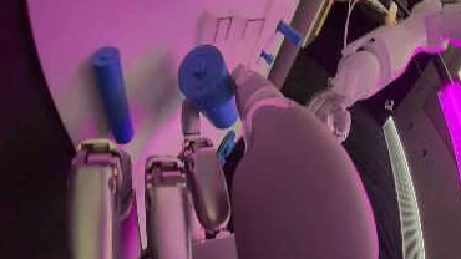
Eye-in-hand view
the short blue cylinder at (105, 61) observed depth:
6.2 cm
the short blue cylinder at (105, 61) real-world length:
4.8 cm
